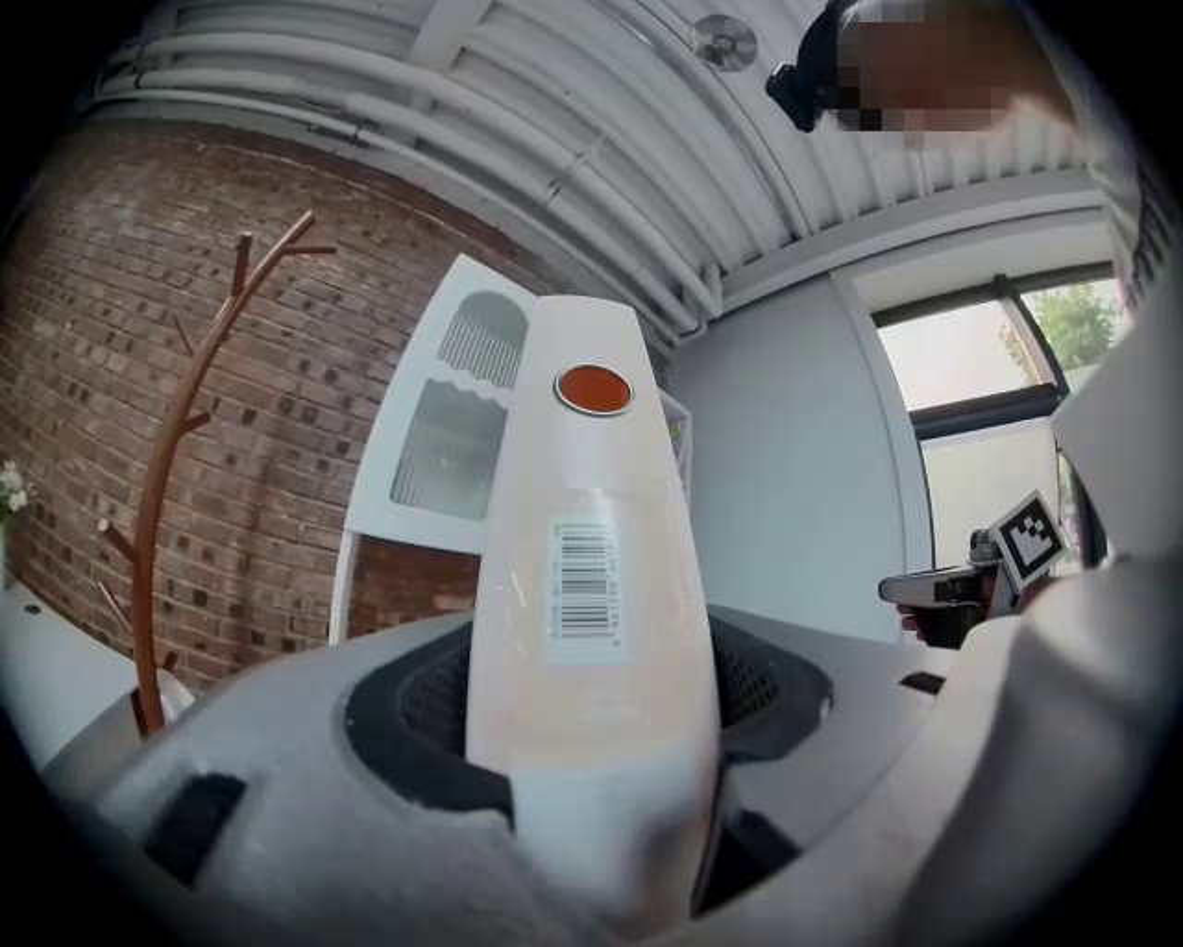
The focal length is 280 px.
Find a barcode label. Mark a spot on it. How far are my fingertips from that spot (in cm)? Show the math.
Where the fingertips would meet: at (611, 600), depth ≈ 11.0 cm
Barcode label: at (585, 550), depth ≈ 8.7 cm
Forward = object depth - fingertip depth = 8.7 - 11.0 = -2.3 cm
Right of the fingertips ≈ -1.0 cm
Down from the fingertips ≈ -2.8 cm
Distance = √(forward² + right² + down²) = √((-2.3)² + (-1.0)² + (-2.8)²) = 3.8 cm
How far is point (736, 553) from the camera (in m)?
1.134
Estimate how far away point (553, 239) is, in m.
1.011
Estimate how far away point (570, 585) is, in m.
0.080
